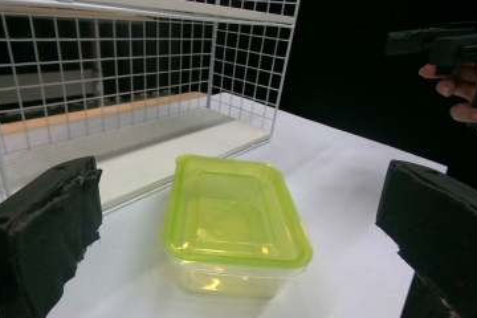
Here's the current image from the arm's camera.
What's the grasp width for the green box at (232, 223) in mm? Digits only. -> 112
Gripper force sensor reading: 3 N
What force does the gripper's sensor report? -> The gripper's sensor reports a force of 3 N.
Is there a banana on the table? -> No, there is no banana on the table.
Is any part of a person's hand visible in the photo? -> Yes, some fingers are.
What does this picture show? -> A clear plastic container with a translucent green lid sits on a white surface beside a white wire rack, with dark gripper fingers at both sides.
